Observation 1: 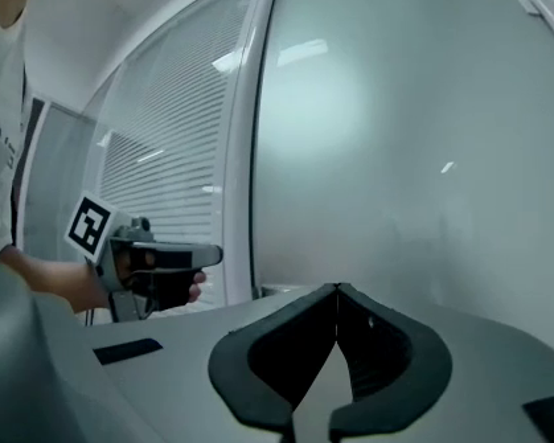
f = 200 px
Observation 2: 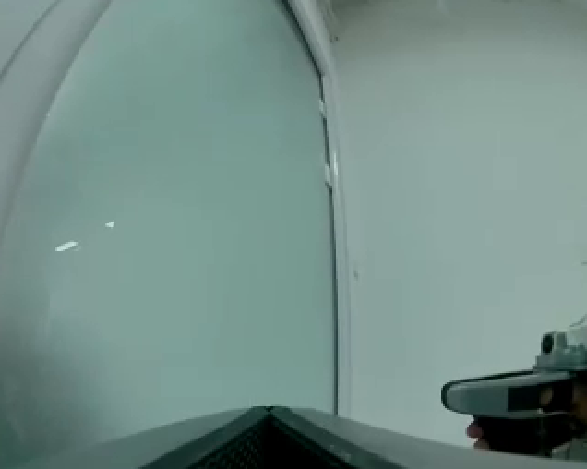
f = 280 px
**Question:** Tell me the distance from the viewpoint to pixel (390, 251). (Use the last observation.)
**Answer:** Around 121.1 cm.

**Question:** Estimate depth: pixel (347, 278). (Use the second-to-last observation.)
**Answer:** Roughly 36.3 cm.

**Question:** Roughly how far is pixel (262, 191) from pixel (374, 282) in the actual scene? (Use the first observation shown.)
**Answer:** About 29.7 cm apart.

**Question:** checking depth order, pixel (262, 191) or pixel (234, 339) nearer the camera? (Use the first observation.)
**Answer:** The nearer one is pixel (234, 339).

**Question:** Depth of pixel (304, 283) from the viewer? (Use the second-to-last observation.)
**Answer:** Roughly 40.0 cm from the viewpoint.

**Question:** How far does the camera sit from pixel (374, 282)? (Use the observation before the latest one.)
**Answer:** I'd estimate 33.9 cm.

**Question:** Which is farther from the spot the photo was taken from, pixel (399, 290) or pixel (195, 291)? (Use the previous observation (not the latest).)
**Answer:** It's pixel (399, 290).

